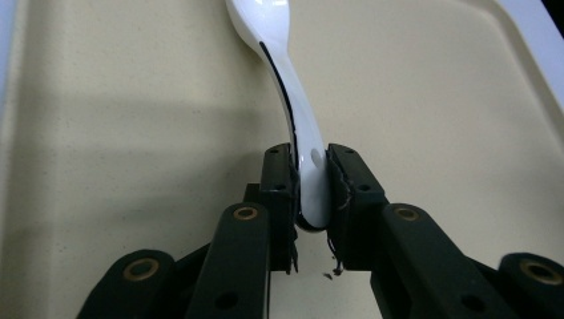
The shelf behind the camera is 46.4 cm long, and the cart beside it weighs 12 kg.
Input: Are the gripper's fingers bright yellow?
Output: No, the gripper's fingers are black.
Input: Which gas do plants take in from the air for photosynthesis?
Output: Plants take in carbon dioxide for photosynthesis.
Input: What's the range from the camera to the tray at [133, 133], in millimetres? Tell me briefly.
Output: The depth of the tray at [133, 133] is 98 millimetres.
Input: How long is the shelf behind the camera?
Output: The shelf is 46.4 cm long.
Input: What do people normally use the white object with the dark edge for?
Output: It is normally used for eating soup or other food.
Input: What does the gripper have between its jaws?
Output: It has the handle of a white spoon between its jaws.
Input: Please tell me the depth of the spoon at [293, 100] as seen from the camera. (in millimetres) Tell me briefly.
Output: Seen from the camera, the spoon at [293, 100] lies at a depth of 97 millimetres.
